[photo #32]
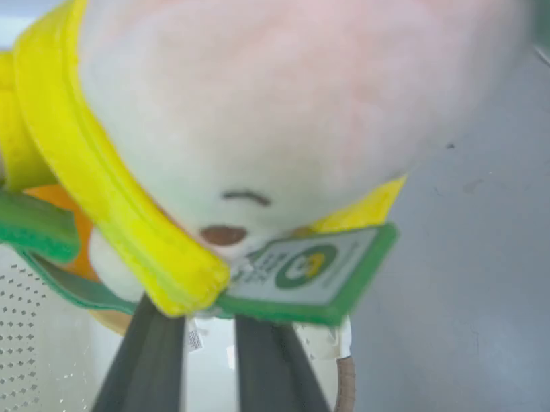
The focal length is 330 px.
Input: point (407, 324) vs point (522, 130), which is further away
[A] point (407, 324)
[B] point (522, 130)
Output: [B] point (522, 130)
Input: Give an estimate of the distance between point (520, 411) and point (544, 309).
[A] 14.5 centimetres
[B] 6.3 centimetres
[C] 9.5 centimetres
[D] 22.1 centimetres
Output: [A] 14.5 centimetres
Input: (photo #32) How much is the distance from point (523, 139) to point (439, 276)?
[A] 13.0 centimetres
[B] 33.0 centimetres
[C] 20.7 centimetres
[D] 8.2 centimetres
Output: [B] 33.0 centimetres
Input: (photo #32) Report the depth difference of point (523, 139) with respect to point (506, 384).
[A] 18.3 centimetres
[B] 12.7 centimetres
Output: [A] 18.3 centimetres
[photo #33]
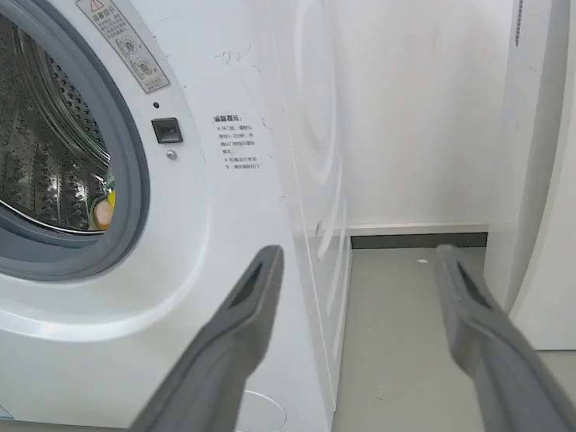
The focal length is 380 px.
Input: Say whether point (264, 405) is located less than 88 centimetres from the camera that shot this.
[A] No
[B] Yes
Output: [B] Yes
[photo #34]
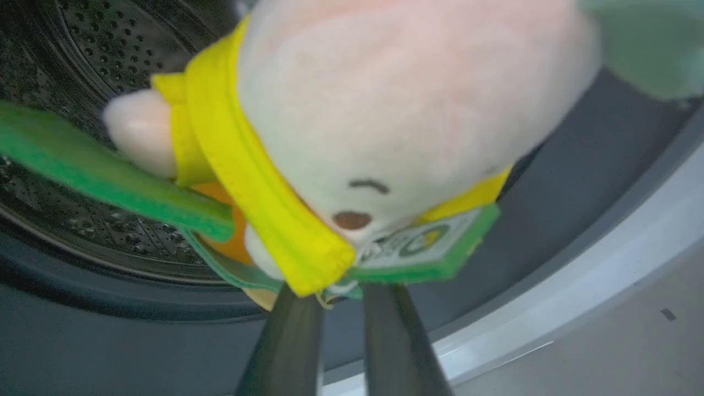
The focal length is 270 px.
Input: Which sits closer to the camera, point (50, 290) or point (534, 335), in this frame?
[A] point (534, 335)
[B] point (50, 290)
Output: [B] point (50, 290)
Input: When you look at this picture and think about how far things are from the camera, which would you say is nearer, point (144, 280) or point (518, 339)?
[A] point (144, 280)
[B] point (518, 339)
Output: [A] point (144, 280)
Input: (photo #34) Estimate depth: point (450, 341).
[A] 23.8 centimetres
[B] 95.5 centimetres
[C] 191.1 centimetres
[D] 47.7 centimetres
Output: [A] 23.8 centimetres
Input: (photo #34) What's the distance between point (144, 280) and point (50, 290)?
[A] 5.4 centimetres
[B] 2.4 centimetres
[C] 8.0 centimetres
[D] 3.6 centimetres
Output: [A] 5.4 centimetres
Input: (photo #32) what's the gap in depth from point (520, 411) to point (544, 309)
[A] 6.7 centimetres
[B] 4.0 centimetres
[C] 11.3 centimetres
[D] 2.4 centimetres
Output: [A] 6.7 centimetres
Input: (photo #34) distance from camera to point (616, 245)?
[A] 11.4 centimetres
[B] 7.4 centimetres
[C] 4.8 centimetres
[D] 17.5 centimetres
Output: [D] 17.5 centimetres
